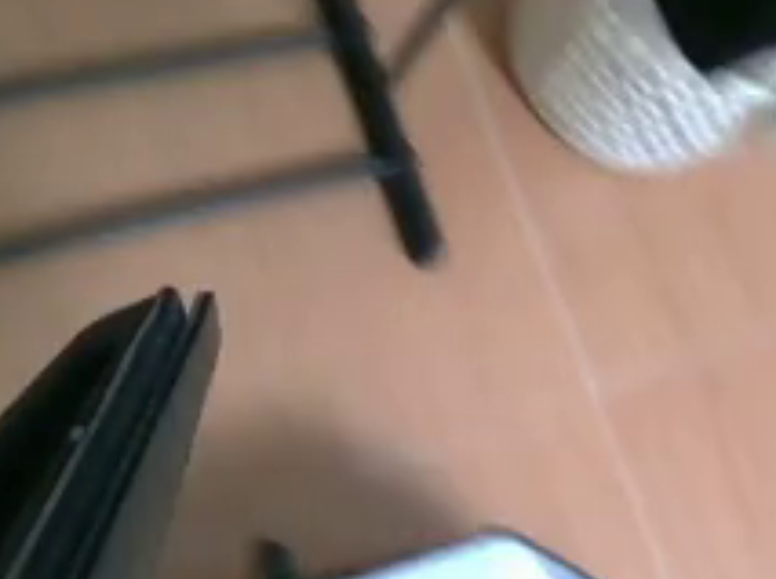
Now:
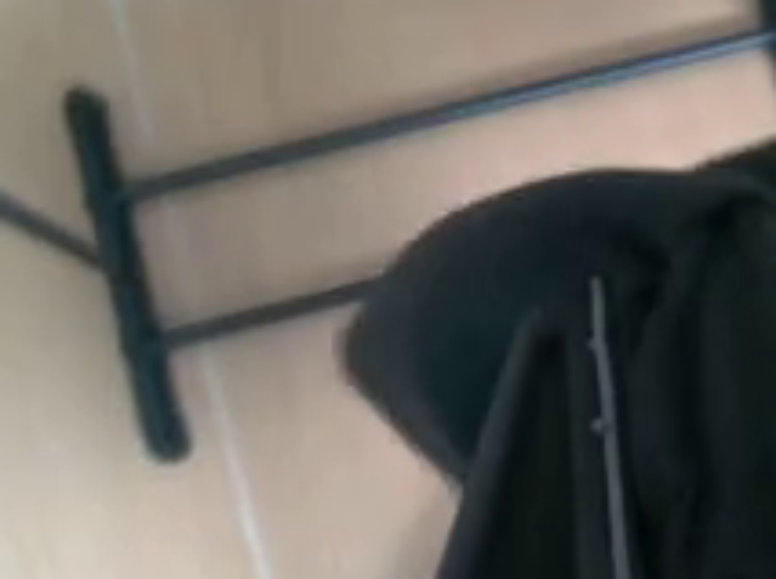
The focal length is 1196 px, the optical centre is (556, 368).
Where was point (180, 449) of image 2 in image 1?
out of view
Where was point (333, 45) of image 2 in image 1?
out of view
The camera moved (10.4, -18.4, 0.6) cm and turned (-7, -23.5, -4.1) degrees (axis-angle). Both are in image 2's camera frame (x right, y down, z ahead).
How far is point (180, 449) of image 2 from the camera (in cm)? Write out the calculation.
Match in image 1: out of view, so can't triangulate
Depth: about 123.8 cm
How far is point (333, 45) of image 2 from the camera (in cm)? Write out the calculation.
Match in image 1: out of view, so can't triangulate
Depth: about 130.0 cm
